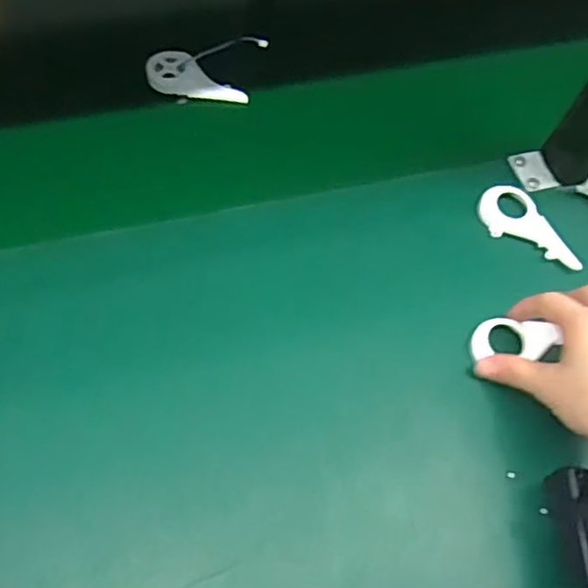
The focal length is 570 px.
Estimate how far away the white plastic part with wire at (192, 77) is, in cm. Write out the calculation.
Opposite edges: (148, 83), (268, 40)
True size ≈ 11.9 cm
Size in pixels = sqrt((268 - 148)^2 + (83 - 40)^2) = 127 px
Distance = focal length * true size / size in pixels = 570 * 11.9 / 127 = 53.4 cm
